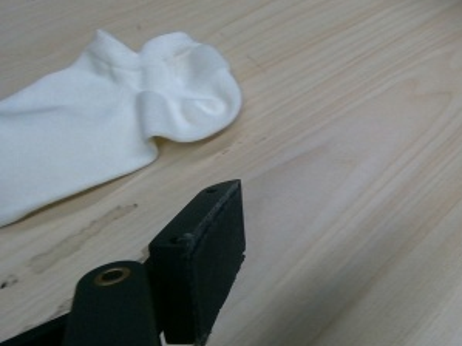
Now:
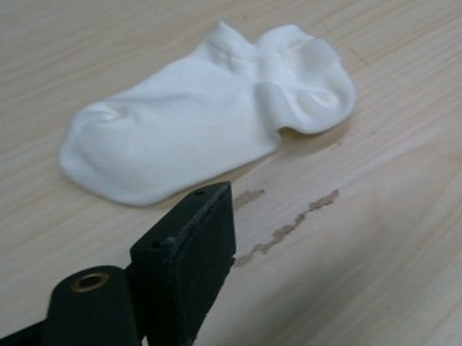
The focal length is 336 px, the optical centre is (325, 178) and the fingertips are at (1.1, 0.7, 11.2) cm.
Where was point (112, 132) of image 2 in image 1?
out of view
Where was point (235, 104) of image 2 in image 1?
[113, 115]
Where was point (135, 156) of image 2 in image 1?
out of view
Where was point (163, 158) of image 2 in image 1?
[12, 175]
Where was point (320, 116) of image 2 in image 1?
[202, 124]
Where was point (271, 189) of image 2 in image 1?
[145, 202]
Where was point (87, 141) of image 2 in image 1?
out of view
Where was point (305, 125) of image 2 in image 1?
[182, 134]
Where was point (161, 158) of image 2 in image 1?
[10, 175]
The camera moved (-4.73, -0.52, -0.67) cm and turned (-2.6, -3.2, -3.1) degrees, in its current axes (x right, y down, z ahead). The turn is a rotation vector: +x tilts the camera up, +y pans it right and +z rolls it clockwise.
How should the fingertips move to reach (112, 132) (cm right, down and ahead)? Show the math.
In image 1: out of view, so can't triangulate
Depth by eye ≈ 14.4 cm
Right of the camera ≈ -9.3 cm
Down from the camera ≈ -2.0 cm
From the fingertips = (right, down, depth) - fingertips = (-9.3, -2.0, 14.4) - (1.1, 0.7, 11.2) = (-10.4, -2.7, 3.2) cm
Would closing now pinch that exact spot? no
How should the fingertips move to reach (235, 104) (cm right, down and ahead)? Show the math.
In image 1: (113, 115)
Lens distortion: small
With the camera's turn undone = (113, 115) rotated by (2.6, 3.2, 3.1) degrees = (140, 91)
Disparity in x = 140 - 235 = -95 px
Pixels from centre = 140 - 325 = -185 px
Depth = (focal length · move right - pixels from centre · move ahead) / disparity = (336 · (-4.73) - (-185) · (-0.67)) / (-95) = (-1589.28 - 123.95) / (-95) = -1713.23 / (-95) = 18.0 cm
Right of the camera = (x - centre x) · depth / focal length = (235 - 325) · 18.0 / 336 = -4.8 cm
Down from the camera = (y - centre y) · depth / focal length = (104 - 178) · 18.0 / 336 = -4.0 cm
From the fingertips = (right, down, depth) - fingertips = (-4.8, -4.0, 18.0) - (1.1, 0.7, 11.2) = (-5.9, -4.7, 6.8) cm
Would closing now pinch that exact spot? no
